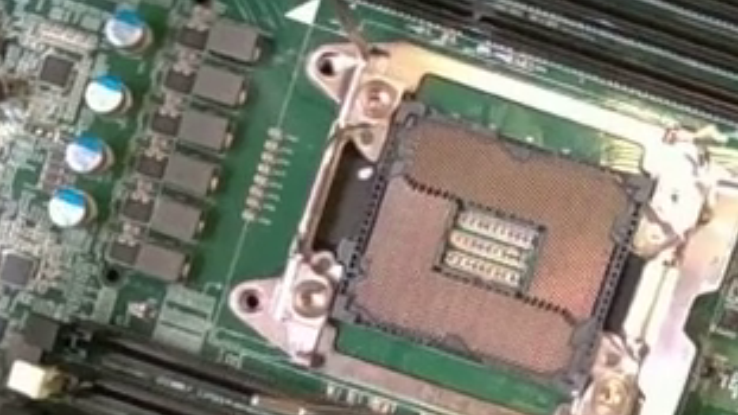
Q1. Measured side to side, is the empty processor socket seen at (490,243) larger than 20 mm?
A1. yes

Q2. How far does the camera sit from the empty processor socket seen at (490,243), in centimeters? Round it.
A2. 21 cm.

